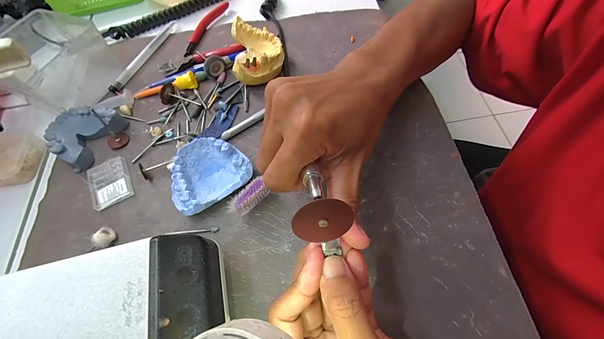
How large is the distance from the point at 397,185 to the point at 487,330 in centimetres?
12.0

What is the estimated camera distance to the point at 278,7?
1.194 feet

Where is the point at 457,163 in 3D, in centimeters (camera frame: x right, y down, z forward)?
(14.1, -0.6, 24.2)

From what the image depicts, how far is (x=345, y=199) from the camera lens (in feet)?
0.535

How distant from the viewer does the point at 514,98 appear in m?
0.325

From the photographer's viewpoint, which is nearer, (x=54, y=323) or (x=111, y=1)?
(x=54, y=323)

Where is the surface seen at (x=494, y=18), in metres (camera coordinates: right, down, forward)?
(0.200, -0.157, 0.277)

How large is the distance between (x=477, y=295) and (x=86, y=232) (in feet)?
1.068

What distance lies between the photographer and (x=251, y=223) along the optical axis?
0.757 feet

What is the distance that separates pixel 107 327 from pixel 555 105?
402 millimetres

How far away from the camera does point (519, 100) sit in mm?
324

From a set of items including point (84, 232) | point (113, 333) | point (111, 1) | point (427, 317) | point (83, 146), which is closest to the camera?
point (113, 333)

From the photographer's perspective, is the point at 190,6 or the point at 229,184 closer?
the point at 229,184

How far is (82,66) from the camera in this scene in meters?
0.331

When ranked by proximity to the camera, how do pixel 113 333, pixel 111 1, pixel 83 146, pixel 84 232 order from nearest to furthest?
pixel 113 333 → pixel 84 232 → pixel 83 146 → pixel 111 1

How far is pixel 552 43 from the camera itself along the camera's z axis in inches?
9.79

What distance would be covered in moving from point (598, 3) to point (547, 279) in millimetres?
237

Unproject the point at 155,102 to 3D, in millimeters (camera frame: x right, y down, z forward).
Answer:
(-165, -76, 300)

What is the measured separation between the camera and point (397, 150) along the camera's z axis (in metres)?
0.252

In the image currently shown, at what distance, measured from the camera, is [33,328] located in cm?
14.4

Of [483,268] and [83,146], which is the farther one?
[83,146]

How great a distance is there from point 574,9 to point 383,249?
259 mm

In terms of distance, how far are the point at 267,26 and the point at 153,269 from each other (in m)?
0.316
